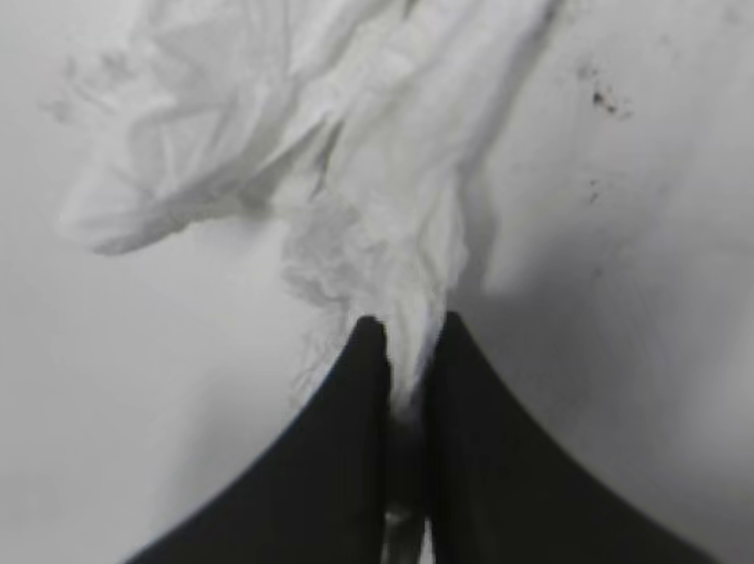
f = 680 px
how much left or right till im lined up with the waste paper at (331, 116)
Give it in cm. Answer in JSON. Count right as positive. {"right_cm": -1.3}
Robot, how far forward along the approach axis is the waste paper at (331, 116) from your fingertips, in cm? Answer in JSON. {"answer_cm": 1.4}
